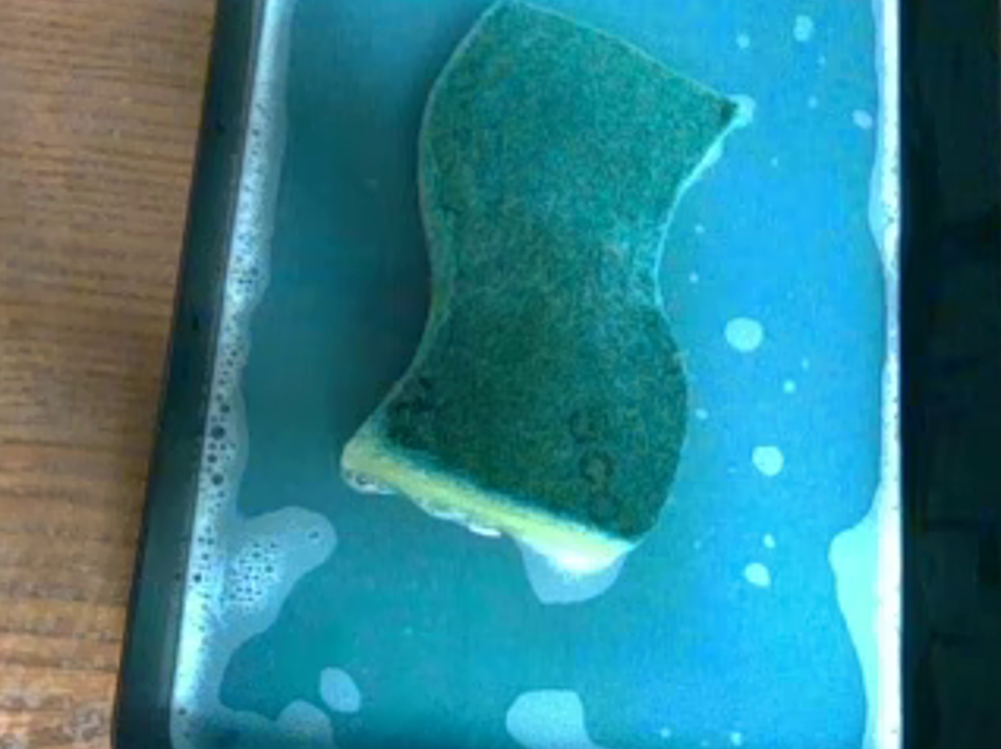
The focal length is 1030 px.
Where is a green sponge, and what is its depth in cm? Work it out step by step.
Location: (520, 432)
Edges: (494, 529), (611, 39)
Span in pixels = sqrt((611 - 494)**2 + (529 - 39)**2) = 504 px
Real span ~ 11.5 cm
Depth = focal length * real span / span in pixels = 1030 * 11.5 / 504 = 23.5 cm
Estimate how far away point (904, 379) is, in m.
0.257
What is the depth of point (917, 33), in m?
0.265
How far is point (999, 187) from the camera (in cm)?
24.3
